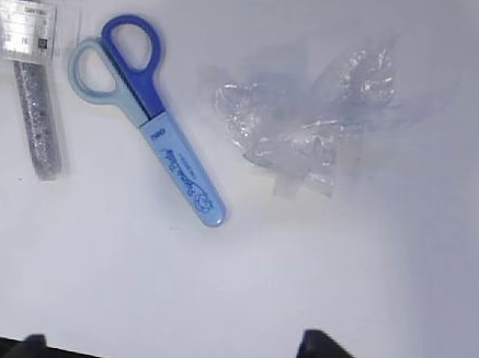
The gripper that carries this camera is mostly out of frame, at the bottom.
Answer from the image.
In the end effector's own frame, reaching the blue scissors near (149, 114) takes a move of 0.01 m left, 0.01 m up and 0.19 m forward.
